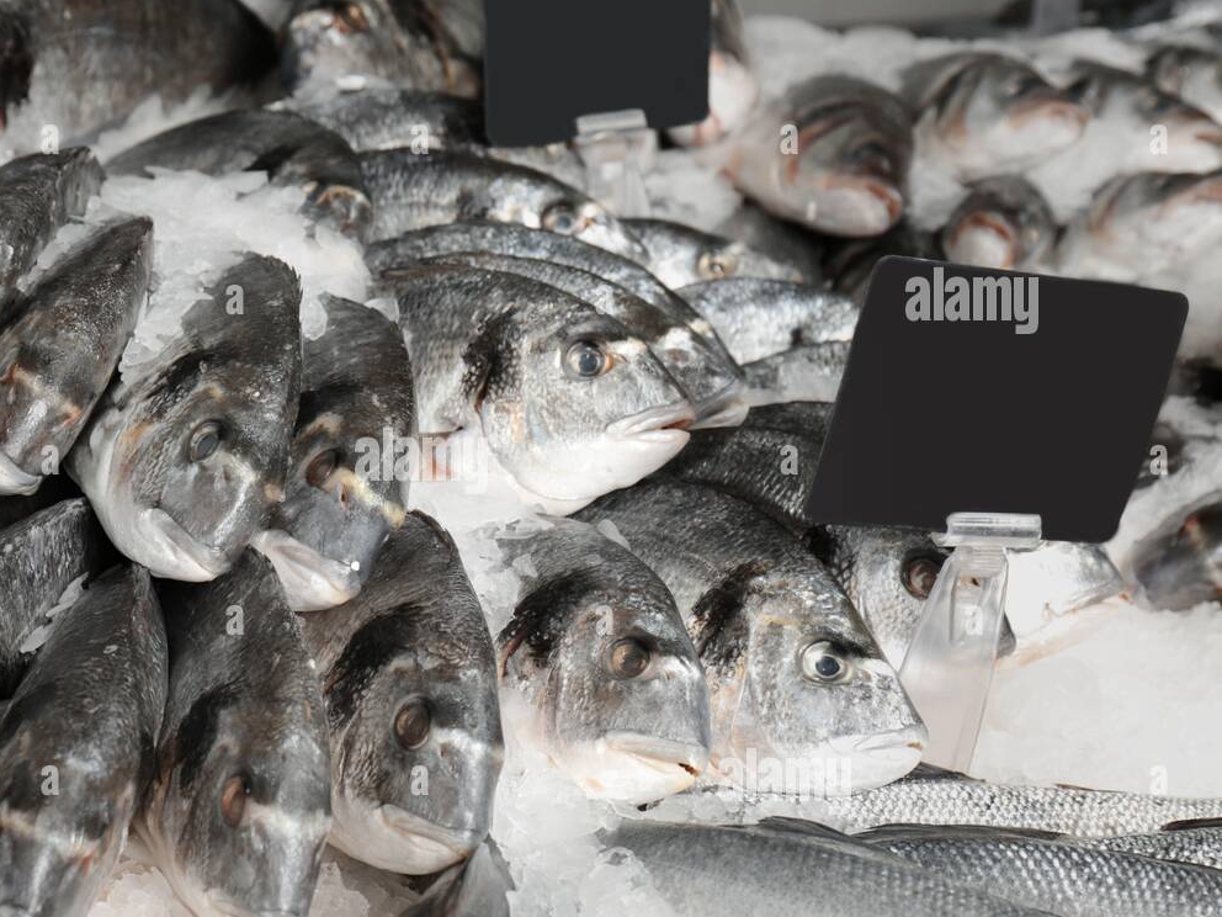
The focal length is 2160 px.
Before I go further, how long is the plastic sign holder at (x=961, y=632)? Approximately 8.8 centimeters
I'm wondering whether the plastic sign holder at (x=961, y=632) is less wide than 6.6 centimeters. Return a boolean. True
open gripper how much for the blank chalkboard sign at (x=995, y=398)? Approximately 9.5 centimeters
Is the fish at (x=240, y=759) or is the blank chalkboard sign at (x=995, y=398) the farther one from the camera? The blank chalkboard sign
